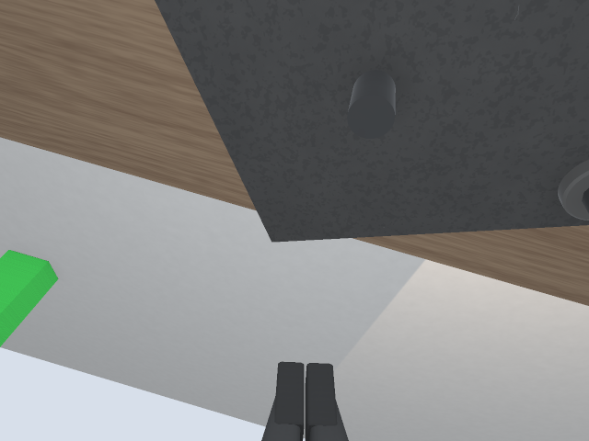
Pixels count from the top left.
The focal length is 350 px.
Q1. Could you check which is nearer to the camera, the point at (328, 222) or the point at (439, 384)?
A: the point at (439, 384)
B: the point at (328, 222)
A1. B

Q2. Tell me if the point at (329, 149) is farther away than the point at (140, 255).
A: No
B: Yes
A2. A

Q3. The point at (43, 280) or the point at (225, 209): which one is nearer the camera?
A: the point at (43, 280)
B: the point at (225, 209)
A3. B

